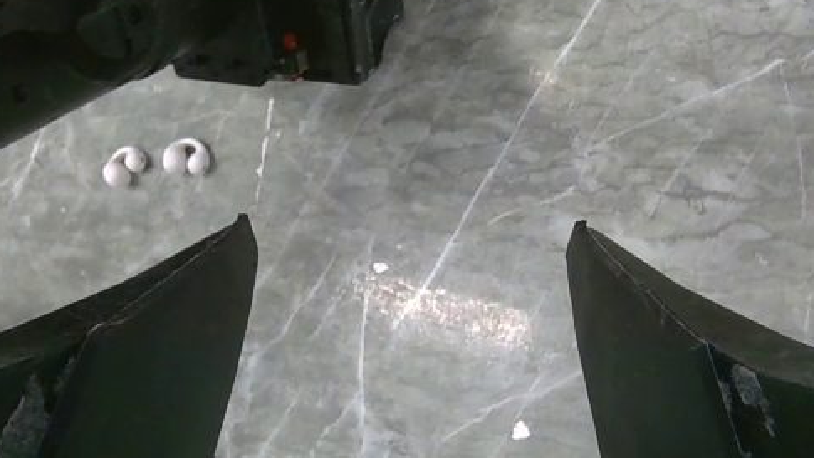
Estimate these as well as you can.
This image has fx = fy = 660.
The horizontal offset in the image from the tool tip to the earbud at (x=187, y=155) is 142 mm left.
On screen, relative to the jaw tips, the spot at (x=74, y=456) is lower.
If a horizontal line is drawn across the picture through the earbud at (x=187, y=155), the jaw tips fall below it.
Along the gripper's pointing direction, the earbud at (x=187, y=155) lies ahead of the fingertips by 171 mm.
